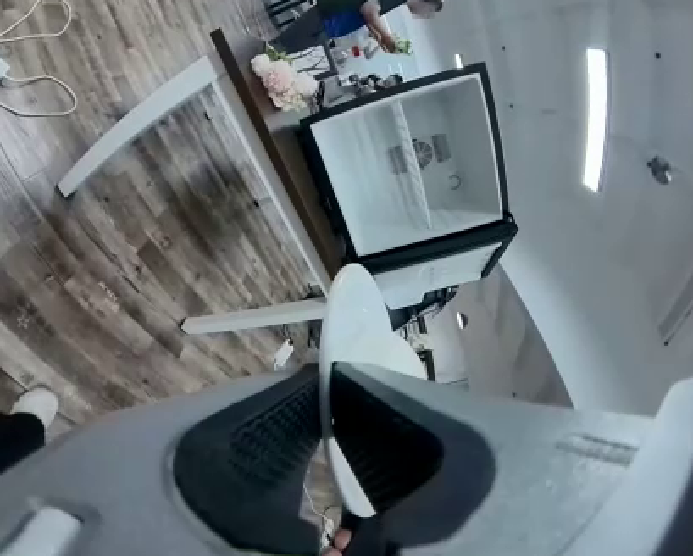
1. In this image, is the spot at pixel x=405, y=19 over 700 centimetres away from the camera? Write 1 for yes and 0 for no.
0
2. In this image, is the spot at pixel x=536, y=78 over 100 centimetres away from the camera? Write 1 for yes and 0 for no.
1
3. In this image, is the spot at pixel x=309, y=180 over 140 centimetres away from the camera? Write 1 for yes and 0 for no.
0
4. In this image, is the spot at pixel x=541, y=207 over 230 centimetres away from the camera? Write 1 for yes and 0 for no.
1
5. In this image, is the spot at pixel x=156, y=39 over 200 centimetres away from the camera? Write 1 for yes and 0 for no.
0
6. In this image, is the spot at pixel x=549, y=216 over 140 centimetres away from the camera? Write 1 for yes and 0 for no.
1
